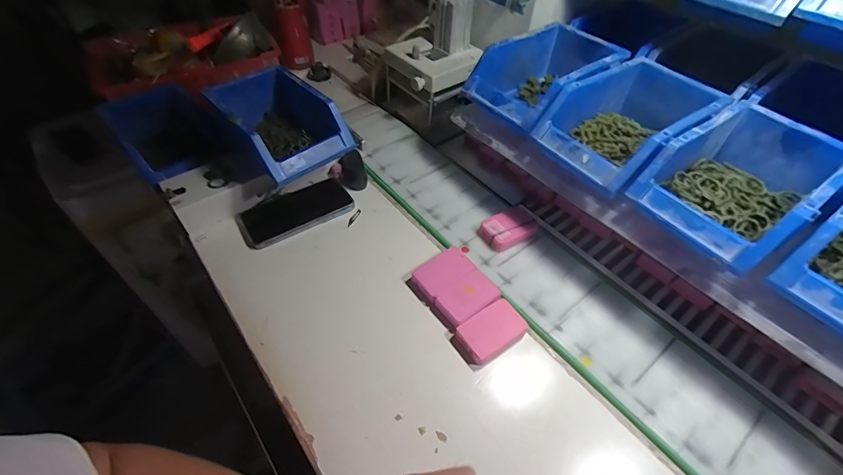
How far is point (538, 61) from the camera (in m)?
0.485
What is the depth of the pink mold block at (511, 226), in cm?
52.4
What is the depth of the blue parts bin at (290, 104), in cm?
54.7
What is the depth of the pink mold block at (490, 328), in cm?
43.4
